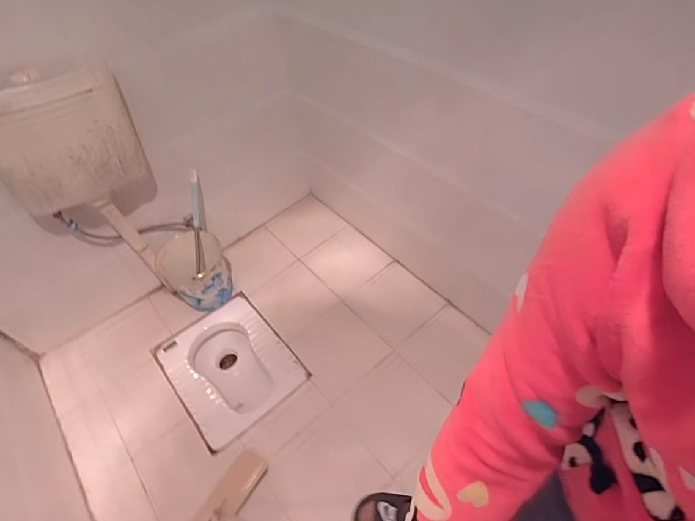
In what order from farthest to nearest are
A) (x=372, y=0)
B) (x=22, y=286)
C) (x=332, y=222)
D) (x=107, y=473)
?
(x=332, y=222)
(x=22, y=286)
(x=107, y=473)
(x=372, y=0)

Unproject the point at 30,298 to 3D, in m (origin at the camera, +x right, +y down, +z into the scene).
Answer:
(-1.282, 0.154, 1.599)

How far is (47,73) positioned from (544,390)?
61.13 inches

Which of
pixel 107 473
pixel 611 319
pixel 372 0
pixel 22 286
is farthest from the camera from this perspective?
pixel 22 286

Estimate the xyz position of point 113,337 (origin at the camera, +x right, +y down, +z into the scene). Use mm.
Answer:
(-1027, 339, 1735)

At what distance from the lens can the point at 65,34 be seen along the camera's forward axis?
115.0 cm

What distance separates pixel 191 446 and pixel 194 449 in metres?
0.02

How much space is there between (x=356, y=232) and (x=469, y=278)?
28.72 inches

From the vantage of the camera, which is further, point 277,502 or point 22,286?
point 22,286

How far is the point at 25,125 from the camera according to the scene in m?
1.06

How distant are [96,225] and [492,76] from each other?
1.39m

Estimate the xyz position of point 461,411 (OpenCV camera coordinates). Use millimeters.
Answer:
(113, 150, 392)

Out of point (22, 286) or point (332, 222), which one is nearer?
point (22, 286)

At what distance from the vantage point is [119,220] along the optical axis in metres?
1.49

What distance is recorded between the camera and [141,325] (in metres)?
1.79

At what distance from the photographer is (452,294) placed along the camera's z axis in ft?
5.48

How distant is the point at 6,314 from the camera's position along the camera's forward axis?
1.56 meters

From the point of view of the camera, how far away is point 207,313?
177.6 centimetres

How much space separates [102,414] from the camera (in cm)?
146.4

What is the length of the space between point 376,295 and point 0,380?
1393mm

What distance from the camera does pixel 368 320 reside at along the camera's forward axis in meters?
1.71

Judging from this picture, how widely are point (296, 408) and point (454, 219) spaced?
0.88 m

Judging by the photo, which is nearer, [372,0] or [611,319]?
[611,319]
